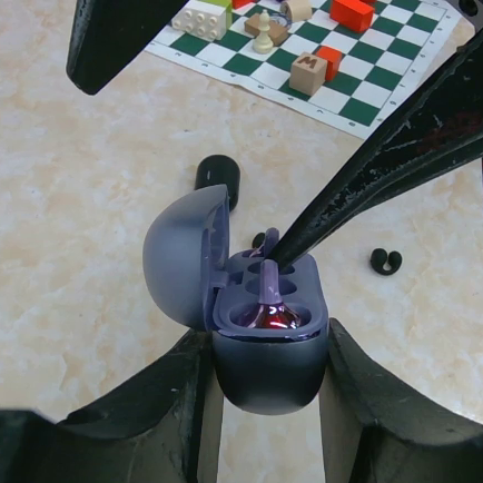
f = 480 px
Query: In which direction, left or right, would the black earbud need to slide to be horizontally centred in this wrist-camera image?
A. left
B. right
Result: A
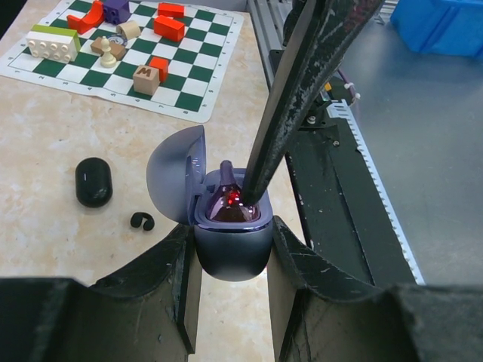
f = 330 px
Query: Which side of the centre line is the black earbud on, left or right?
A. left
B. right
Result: A
